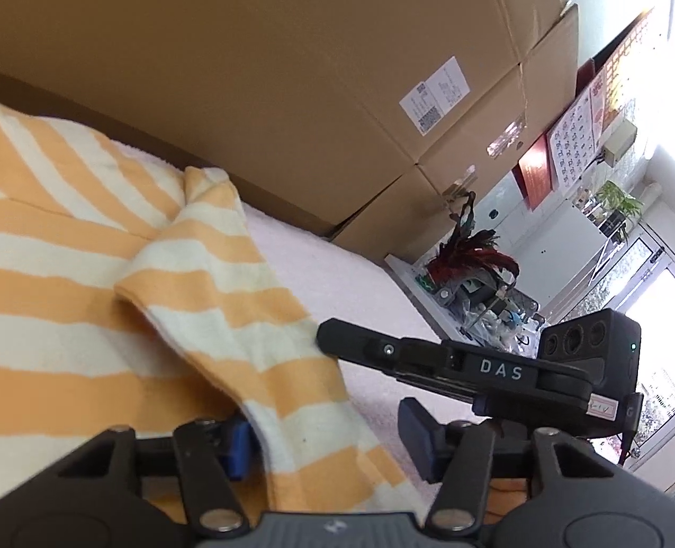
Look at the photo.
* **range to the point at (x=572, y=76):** 23.4 inches
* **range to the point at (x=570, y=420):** 6.6 inches
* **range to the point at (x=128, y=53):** 9.1 inches
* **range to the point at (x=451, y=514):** 2.4 inches
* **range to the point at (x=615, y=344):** 7.2 inches
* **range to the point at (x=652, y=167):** 65.4 inches
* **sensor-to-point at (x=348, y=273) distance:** 18.0 inches
